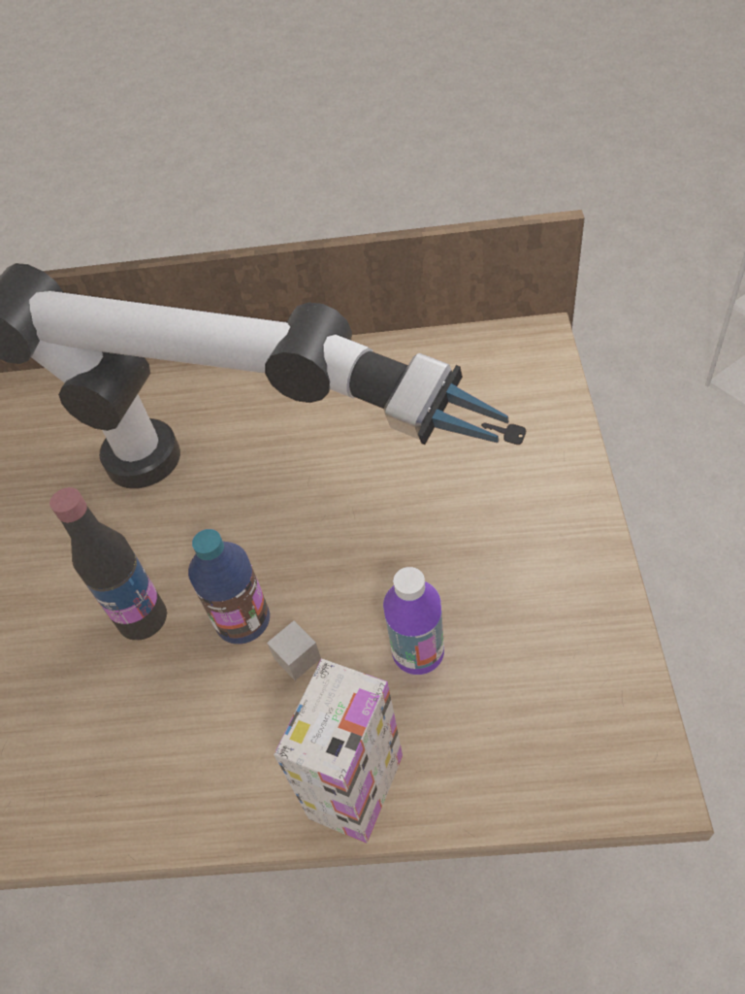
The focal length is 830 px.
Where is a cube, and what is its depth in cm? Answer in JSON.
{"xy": [294, 650], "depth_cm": 88.9}
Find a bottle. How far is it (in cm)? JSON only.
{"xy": [414, 622], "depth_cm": 81.4}
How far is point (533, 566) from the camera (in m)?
0.966
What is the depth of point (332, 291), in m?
1.182
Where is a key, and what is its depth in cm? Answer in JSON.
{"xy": [508, 432], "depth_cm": 87.1}
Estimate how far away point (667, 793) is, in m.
0.796
